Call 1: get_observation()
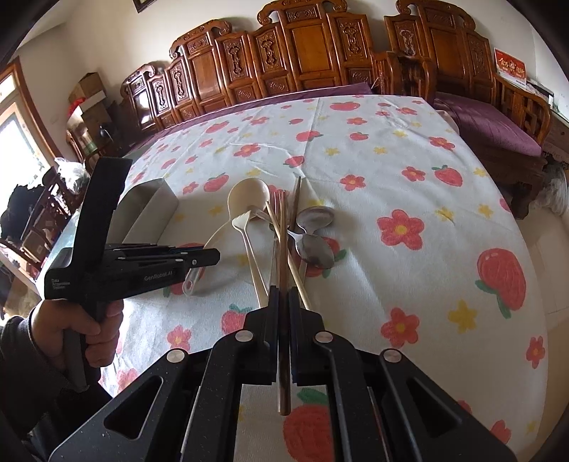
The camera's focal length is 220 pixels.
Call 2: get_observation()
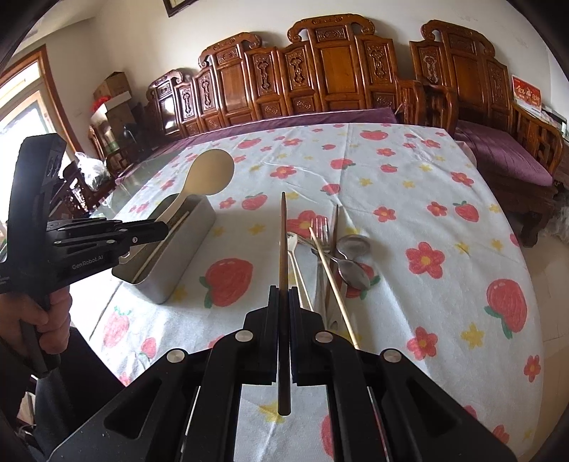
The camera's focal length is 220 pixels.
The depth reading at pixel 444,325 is 6.8 inches.
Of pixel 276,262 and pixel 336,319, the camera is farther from pixel 276,262.
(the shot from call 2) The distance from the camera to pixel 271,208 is 14.8 inches.
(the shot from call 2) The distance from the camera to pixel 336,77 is 38.7 inches.
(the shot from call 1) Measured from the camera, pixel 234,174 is 14.5 inches away.
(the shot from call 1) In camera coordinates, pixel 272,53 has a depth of 36.5 inches.
